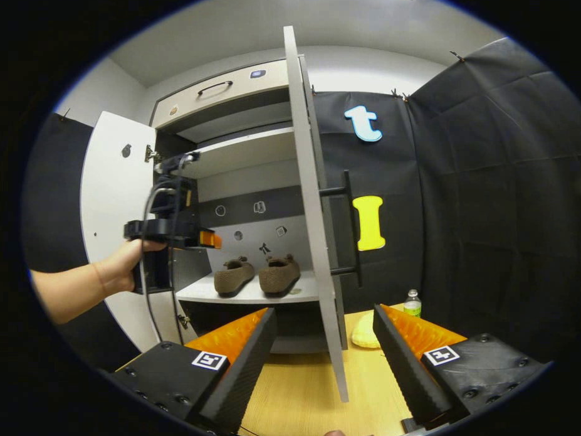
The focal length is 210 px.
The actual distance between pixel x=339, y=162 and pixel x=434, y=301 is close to 1.139 m.
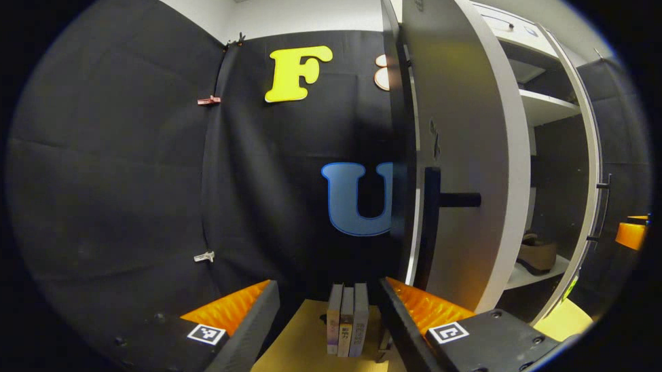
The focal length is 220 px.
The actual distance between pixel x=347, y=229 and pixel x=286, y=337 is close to 0.540 m.
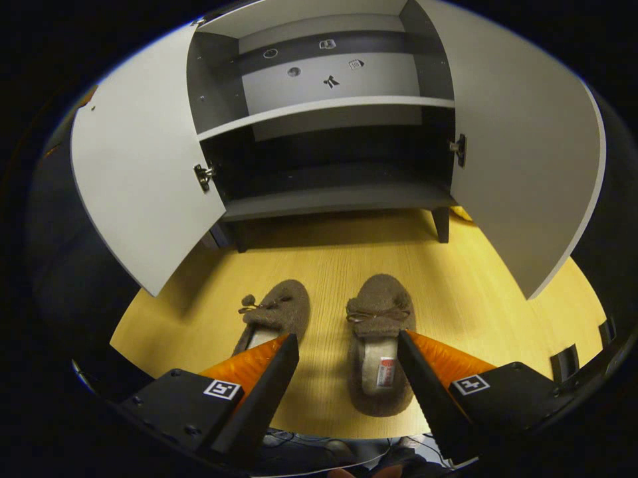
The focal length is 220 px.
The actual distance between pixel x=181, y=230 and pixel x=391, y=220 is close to 0.458 m.
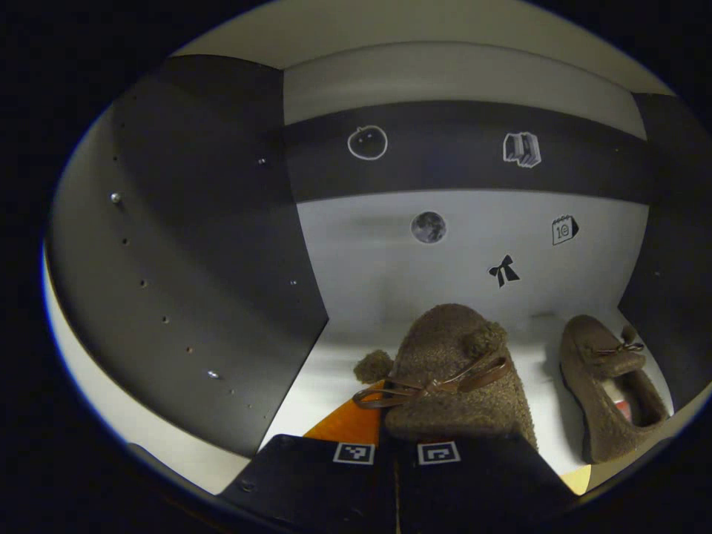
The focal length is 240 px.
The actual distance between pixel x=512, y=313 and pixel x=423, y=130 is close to 0.290 m.
